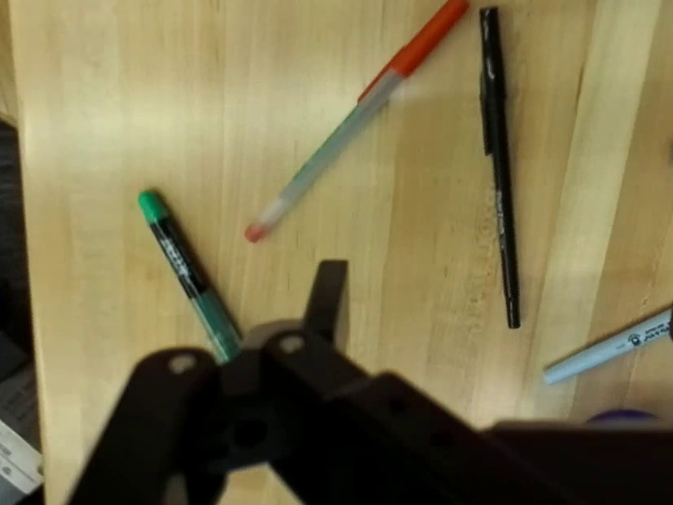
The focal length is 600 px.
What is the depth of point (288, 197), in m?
0.287
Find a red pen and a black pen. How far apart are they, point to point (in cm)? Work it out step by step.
Red pen: pixel (356, 121), depth ≈ 27.5 cm
Black pen: pixel (499, 162), depth ≈ 27.3 cm
Gap in the image plane ≈ 6.8 cm
Depth gap = 27.5 − 27.3 = 0.2 cm
Total distance = √(gap in the image plane² + depth gap²) = √(6.8² + 0.2²) = 6.8 cm
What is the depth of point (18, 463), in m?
1.185
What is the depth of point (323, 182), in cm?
28.7
